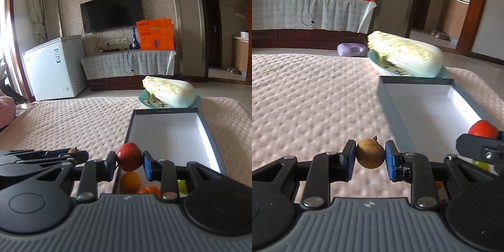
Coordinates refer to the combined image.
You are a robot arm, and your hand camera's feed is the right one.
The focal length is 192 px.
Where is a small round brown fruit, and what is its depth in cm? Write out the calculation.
Location: (370, 154)
Endpoints: (366, 138), (374, 168)
Span in pixels = sqrt((374 - 366)^2 + (168 - 138)^2) = 31 px
Actual span ≈ 2.4 cm
Distance = focal length * actual span / span in pixels = 192 * 2.4 / 31 = 14.9 cm
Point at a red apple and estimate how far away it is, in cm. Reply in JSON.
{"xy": [483, 129], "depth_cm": 14.0}
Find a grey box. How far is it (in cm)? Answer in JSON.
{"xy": [425, 93], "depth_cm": 39.1}
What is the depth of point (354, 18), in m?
1.604
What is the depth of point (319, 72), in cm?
41.9
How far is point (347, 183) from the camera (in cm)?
21.1
